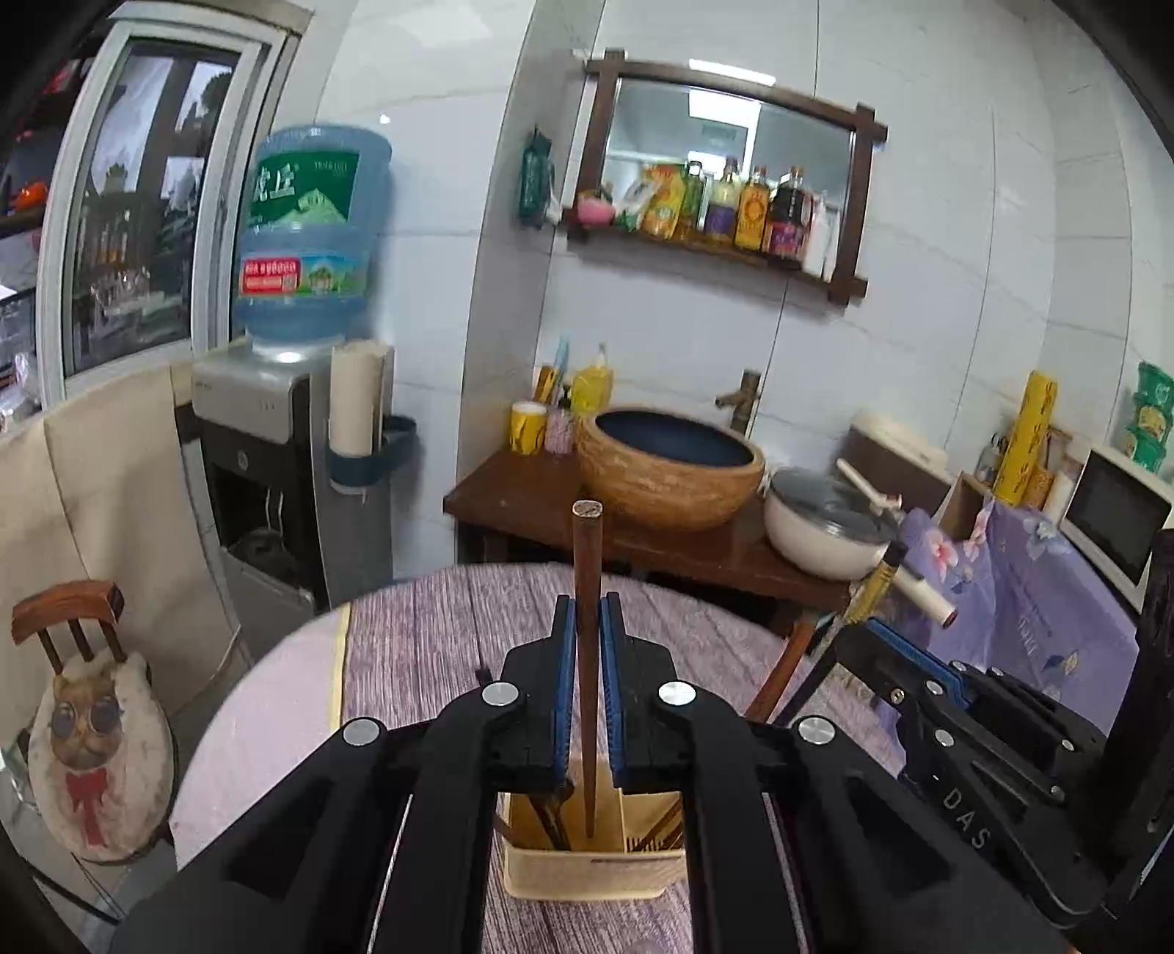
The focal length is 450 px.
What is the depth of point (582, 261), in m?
1.017
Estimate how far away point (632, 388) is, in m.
1.117
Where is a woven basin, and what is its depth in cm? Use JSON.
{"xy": [674, 472], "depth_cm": 73.3}
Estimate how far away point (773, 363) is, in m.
1.018
